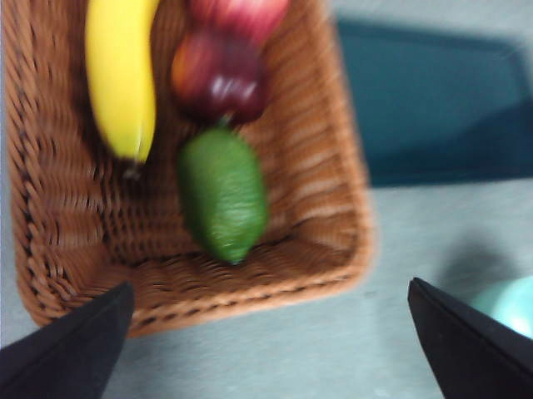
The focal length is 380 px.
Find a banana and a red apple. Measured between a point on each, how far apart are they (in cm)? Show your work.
Banana: at (117, 24), depth ≈ 23.4 cm
Red apple: at (252, 20), depth ≈ 25.1 cm
Difference across the image ≈ 8.3 cm
Depth difference = 25.1 - 23.4 = 1.7 cm
Distance = √(difference across the image² + depth difference²) = √(8.3² + 1.7²) = 8.5 cm
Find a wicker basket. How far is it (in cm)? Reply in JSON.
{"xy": [93, 230], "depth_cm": 23.3}
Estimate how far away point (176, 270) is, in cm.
23.3
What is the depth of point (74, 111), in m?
0.23
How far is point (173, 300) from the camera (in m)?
0.20
